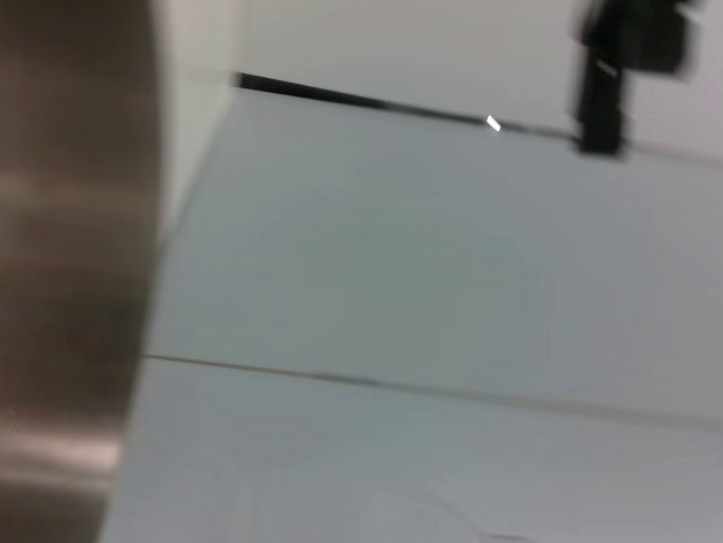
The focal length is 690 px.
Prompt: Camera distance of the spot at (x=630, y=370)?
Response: about 566mm

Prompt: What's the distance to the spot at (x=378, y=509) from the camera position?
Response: about 463mm

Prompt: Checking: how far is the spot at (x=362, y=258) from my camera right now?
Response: about 636mm

